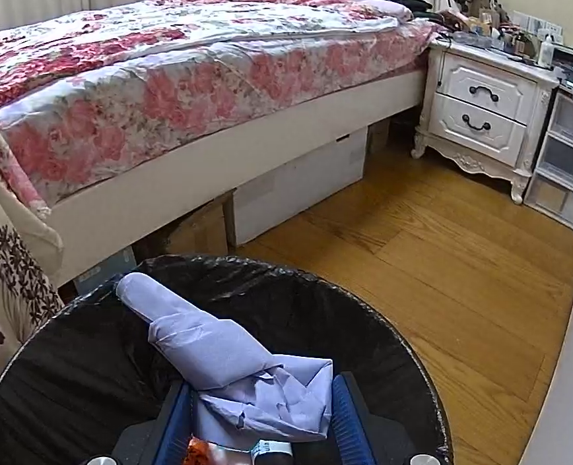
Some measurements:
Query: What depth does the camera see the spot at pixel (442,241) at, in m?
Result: 1.26 metres
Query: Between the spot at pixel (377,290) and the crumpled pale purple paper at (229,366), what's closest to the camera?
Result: the crumpled pale purple paper at (229,366)
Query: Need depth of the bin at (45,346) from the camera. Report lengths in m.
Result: 0.22 metres
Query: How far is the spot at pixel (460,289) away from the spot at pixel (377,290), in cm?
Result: 26 centimetres
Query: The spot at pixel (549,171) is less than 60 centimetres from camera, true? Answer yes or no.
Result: no
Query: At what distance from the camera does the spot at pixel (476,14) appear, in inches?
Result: 61 inches
